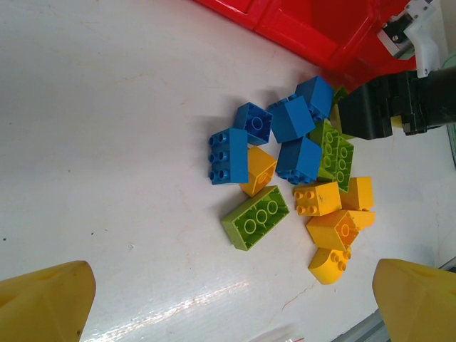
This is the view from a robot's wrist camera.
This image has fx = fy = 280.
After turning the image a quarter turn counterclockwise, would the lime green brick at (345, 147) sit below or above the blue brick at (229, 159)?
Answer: Above
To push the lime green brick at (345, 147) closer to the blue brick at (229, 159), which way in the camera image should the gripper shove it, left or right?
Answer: Left
